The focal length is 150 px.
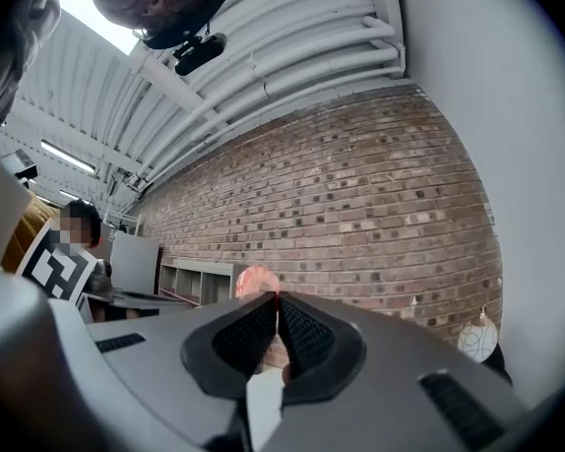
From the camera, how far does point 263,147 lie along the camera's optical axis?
1.085 metres

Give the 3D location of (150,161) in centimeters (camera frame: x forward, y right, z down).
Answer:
(144.5, -172.3, -82.8)

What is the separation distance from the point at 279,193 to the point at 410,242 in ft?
2.427

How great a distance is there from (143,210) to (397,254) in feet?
11.838

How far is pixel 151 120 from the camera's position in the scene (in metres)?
1.241

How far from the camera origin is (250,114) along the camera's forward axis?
1.042 m

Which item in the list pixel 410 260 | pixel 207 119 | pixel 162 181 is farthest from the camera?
pixel 162 181

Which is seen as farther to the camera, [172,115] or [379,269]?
[172,115]

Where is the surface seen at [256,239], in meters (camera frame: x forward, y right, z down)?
(0.889, -0.157, 0.084)

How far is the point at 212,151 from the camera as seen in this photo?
1.452m

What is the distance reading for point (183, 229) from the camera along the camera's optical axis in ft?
4.241

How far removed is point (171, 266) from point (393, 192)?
148.8 centimetres

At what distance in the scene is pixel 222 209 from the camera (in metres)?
1.094

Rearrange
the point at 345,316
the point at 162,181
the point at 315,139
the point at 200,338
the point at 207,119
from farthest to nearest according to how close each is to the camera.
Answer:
the point at 162,181 > the point at 207,119 > the point at 315,139 > the point at 345,316 > the point at 200,338

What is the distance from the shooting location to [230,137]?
4.337 feet

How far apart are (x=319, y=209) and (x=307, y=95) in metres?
0.895

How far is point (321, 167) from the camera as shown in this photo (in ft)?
2.692

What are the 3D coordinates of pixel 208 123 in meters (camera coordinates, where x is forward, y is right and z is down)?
(1.085, -0.662, -0.920)

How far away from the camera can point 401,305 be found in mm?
500

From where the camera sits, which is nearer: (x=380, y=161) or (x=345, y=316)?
(x=345, y=316)

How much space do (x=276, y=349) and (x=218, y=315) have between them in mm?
853

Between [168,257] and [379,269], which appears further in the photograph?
[168,257]

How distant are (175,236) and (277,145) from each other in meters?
1.328
